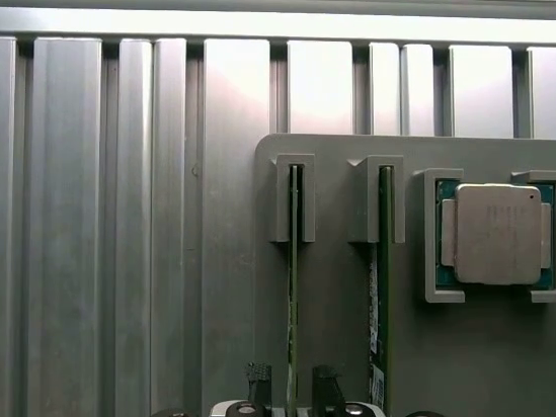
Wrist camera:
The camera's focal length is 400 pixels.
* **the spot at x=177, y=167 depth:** 7.4 inches
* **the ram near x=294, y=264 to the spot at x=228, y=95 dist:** 3.5 inches
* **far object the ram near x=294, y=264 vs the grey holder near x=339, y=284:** the grey holder
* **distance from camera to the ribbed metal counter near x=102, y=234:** 7.2 inches
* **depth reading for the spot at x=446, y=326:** 7.1 inches
